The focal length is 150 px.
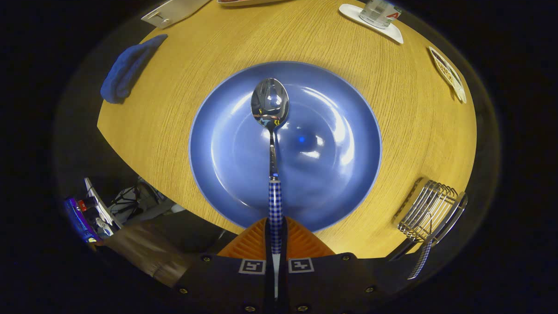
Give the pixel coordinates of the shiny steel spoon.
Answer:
(270, 107)

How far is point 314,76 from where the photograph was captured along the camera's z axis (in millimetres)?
137

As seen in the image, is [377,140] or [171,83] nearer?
[377,140]

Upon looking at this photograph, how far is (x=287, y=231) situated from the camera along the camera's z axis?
11.0cm

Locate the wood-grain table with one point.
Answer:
(394, 102)

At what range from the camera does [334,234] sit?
17.6 centimetres

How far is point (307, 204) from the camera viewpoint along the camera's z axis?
6.35 inches

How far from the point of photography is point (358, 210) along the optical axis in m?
0.17

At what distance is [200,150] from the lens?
5.60 inches

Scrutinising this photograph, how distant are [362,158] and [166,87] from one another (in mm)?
288

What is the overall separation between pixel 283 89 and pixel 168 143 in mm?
170

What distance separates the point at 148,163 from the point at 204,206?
0.13 meters

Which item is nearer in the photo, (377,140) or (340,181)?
(377,140)

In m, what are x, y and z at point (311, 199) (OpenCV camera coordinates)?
(0.037, 0.054, 0.161)

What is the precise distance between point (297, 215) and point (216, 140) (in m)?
0.13

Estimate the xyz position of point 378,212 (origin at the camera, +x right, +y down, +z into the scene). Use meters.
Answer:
(0.142, 0.089, 0.169)

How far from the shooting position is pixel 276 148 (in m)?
0.16

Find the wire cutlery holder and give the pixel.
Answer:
(429,209)

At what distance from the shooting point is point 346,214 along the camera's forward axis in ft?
0.45
